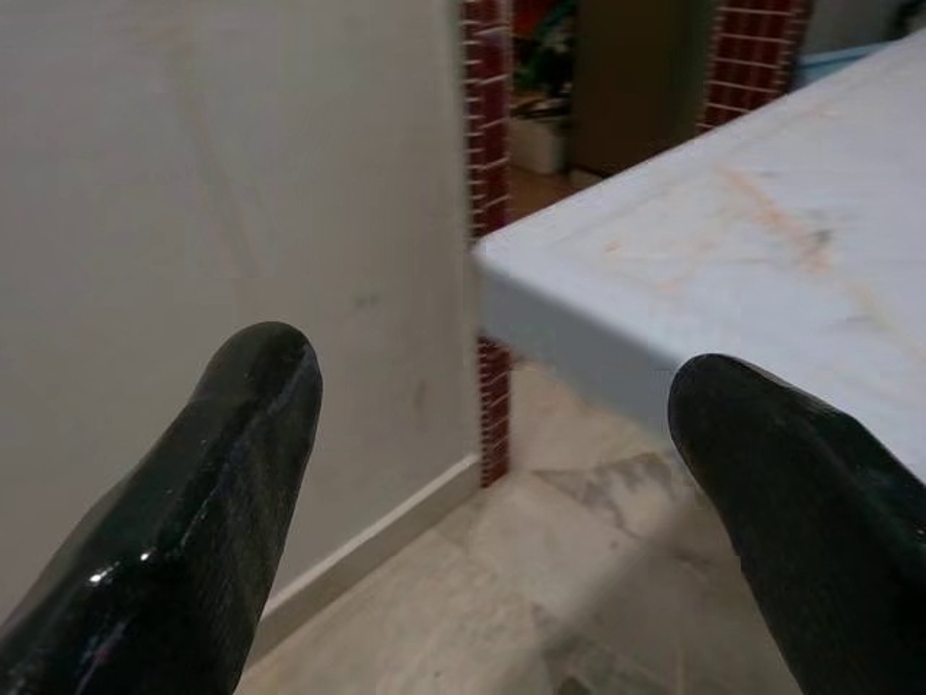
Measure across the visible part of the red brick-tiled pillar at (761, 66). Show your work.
Actual size ~ 16.5 cm
Opposite edges: (710, 58), (790, 71)
Size in the image = sqrt((790 - 710)**2 + (71 - 58)**2) = 81 px
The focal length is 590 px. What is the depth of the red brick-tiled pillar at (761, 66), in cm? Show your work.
Depth = focal length * actual size / size in the image = 590 * 16.5 / 81 = 120.2 cm
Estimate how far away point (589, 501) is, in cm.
98.8
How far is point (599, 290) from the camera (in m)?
0.244
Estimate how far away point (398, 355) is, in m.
0.791
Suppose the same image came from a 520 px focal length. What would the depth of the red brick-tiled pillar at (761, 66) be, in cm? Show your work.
Depth = focal length * actual size / size in the image = 520 * 16.5 / 81 = 105.9 cm
